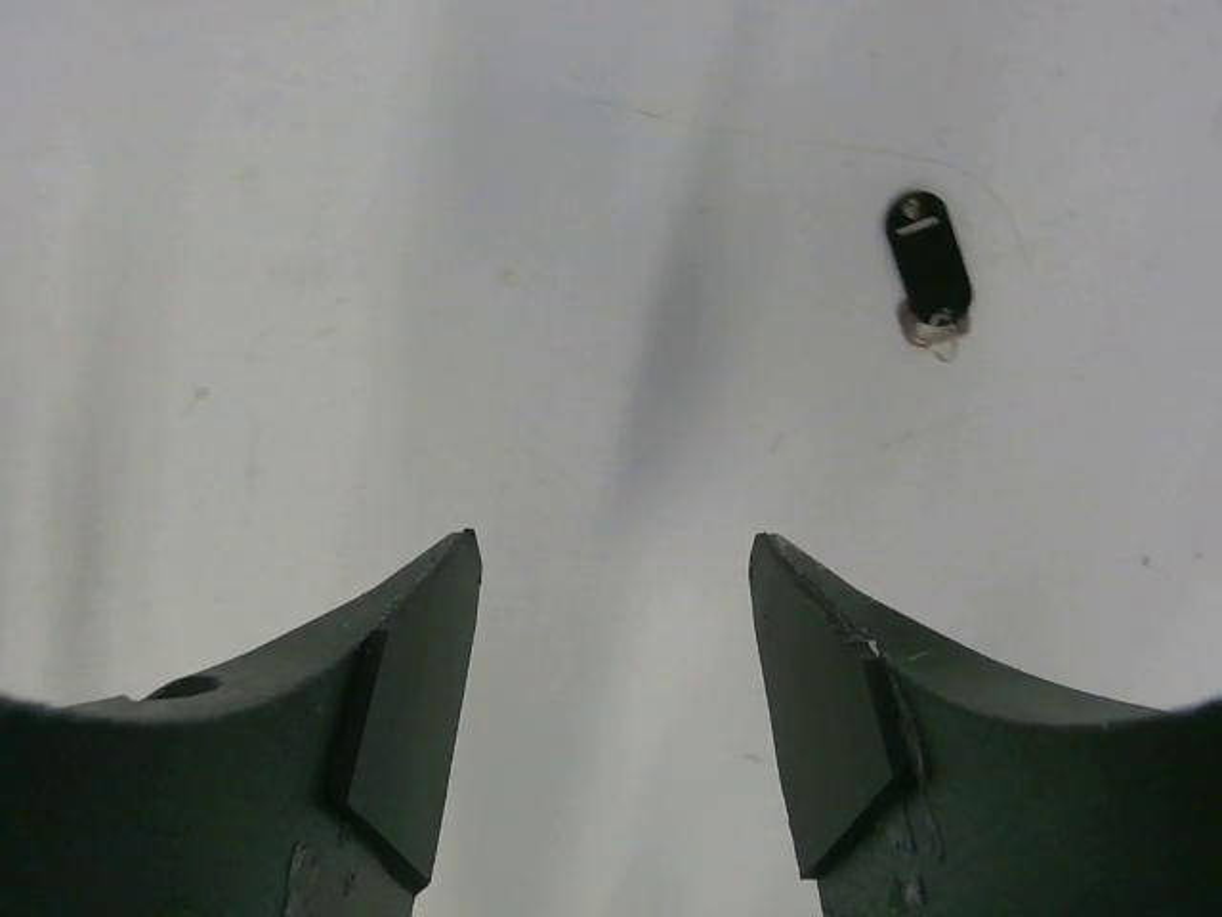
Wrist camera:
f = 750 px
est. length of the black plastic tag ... 50 mm
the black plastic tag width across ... 24 mm
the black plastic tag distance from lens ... 270 mm
